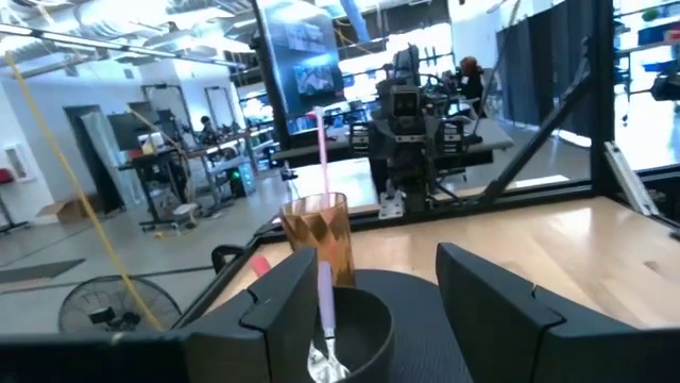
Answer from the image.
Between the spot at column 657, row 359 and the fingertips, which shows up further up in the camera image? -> The fingertips are further up in the camera image.
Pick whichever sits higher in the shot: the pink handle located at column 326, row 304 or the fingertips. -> In the shot, the fingertips appear higher than the pink handle located at column 326, row 304.
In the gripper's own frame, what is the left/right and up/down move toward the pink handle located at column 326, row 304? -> To center the pink handle located at column 326, row 304 on the tool axis, the gripper moves 2.8 cm to the left and 17.6 cm down.
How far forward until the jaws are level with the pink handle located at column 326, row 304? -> Along the tool axis, the pink handle located at column 326, row 304 sits beyond the tool tip by 20.4 cm.
